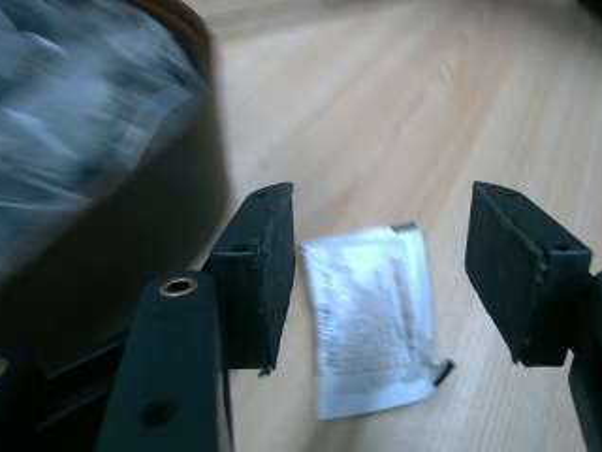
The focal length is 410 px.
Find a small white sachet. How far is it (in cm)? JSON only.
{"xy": [379, 368], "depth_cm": 13.9}
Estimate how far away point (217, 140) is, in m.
0.129
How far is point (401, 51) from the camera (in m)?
0.246
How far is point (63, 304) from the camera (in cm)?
9.7
